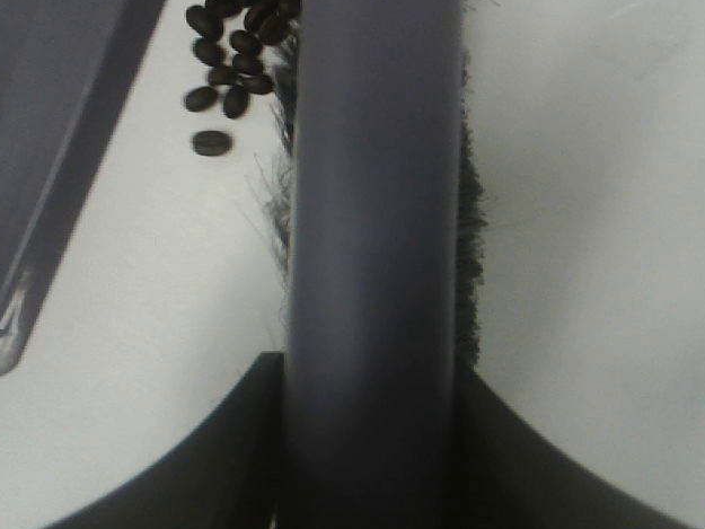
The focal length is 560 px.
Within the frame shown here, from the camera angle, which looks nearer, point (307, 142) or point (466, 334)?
point (307, 142)

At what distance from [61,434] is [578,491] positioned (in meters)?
0.159

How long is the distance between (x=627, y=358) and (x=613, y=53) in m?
0.093

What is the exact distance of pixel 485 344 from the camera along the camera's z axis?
17.6 cm

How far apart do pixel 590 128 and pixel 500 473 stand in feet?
0.421

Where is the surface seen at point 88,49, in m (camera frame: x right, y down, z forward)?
(-0.076, -0.062, 0.161)

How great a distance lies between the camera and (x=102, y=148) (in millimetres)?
166

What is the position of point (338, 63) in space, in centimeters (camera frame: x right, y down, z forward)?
(-0.2, -3.5, 9.7)

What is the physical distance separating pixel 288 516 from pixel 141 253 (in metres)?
0.103

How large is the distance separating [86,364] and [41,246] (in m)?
0.038

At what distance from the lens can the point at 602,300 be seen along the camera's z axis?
0.176m

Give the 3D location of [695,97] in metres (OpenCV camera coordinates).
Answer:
(0.103, -0.050, 0.170)

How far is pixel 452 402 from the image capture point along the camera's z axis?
0.095 meters

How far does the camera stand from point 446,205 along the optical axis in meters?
0.098

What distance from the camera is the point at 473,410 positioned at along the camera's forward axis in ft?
0.301

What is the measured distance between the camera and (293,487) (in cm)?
9.7

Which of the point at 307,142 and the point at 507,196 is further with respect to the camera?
the point at 507,196

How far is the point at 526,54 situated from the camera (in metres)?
0.167

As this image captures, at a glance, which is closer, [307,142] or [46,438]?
[307,142]

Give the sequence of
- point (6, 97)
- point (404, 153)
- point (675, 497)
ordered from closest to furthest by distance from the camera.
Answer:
point (404, 153) → point (6, 97) → point (675, 497)

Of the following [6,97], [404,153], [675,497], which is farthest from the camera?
[675,497]

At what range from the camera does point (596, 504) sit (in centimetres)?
6.7

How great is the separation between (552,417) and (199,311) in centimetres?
11.4
